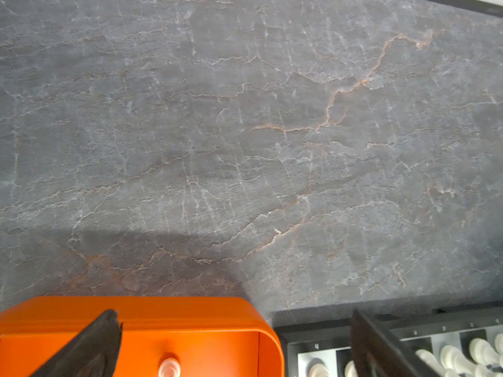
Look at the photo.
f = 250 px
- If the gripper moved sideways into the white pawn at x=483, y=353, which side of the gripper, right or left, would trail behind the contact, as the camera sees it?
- Left.
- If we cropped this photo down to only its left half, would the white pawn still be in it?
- No.
